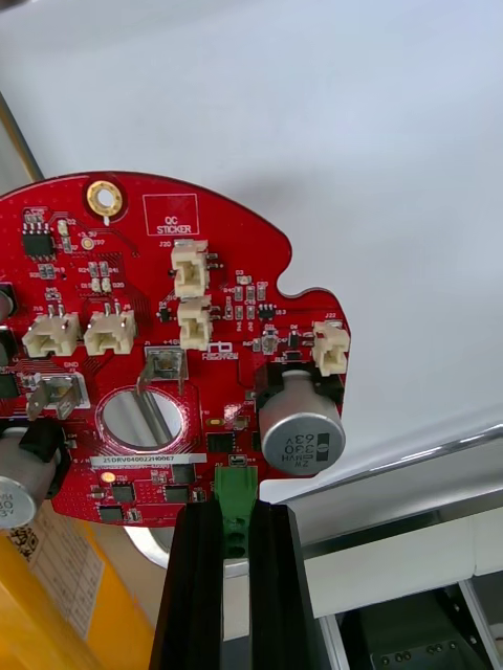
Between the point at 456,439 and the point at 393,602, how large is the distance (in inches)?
17.95

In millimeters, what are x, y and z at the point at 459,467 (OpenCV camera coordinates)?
(101, 66, 189)

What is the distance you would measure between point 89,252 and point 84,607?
0.564 ft

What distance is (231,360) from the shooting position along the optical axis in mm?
101

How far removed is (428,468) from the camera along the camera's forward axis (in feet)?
0.629

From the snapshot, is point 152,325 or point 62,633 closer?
point 152,325

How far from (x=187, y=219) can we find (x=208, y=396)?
0.045 meters

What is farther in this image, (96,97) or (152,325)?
(96,97)

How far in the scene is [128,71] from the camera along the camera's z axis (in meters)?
0.128

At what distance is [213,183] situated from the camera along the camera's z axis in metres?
0.144

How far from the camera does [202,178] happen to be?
5.63 inches

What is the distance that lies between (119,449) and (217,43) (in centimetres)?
12.5

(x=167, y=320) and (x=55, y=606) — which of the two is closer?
(x=167, y=320)

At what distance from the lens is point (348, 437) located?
195 mm

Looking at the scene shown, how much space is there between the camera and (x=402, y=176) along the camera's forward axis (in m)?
0.147

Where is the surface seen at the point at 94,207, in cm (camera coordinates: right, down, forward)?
(-3.0, -2.4, 8.3)

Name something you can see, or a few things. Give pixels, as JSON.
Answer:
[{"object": "round red circuit board", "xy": [177, 344]}]

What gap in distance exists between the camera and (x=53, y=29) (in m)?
0.123
